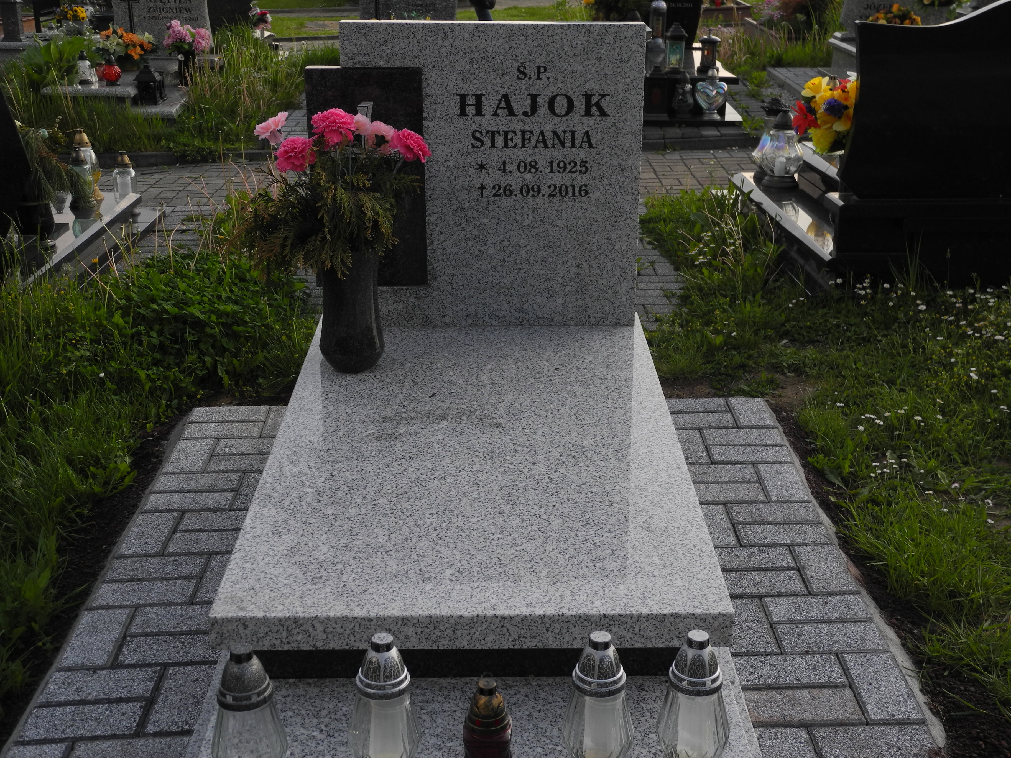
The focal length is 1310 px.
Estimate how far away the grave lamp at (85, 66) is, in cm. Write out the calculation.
Opposite edges: (84, 51), (85, 87)
Physical size ≈ 25.4 cm
Size in the image = √((85 - 84)² + (87 - 51)²) = 36 px
Depth = focal length · physical size / size in the image = 1310 · 25.4 / 36 = 924.3 cm
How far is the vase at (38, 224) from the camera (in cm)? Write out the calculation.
Opposite edges: (41, 201), (41, 242)
Physical size ≈ 16.9 cm
Size in the image = 242 - 201 = 41 px
Depth = focal length · physical size / size in the image = 1310 · 16.9 / 41 = 540.0 cm
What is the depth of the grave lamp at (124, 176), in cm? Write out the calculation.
Opposite edges: (120, 151), (124, 198)
Physical size ≈ 22.9 cm
Size in the image = √((124 - 120)² + (198 - 151)²) = 47 px
Depth = focal length · physical size / size in the image = 1310 · 22.9 / 47 = 638.3 cm
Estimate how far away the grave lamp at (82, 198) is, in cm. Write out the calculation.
Opposite edges: (76, 147), (86, 230)
Physical size ≈ 38.8 cm
Size in the image = √((86 - 76)² + (230 - 147)²) = 84 px
Depth = focal length · physical size / size in the image = 1310 · 38.8 / 84 = 605.1 cm
